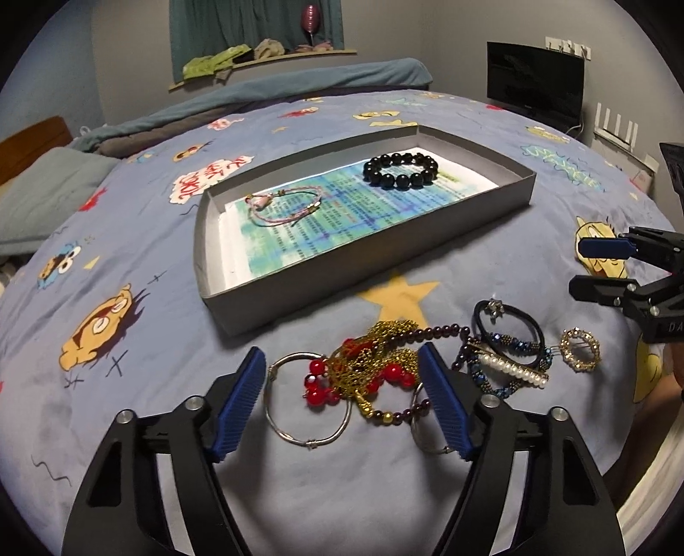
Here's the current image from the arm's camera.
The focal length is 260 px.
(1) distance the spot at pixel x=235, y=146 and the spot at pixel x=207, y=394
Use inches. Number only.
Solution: 21.8
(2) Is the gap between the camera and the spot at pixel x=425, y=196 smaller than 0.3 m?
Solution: Yes.
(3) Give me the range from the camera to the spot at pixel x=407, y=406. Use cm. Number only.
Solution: 12.4
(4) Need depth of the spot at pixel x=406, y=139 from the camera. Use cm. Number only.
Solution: 31.5
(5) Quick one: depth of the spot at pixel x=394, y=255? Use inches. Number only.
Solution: 6.4
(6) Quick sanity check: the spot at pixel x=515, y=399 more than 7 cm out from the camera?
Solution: Yes.
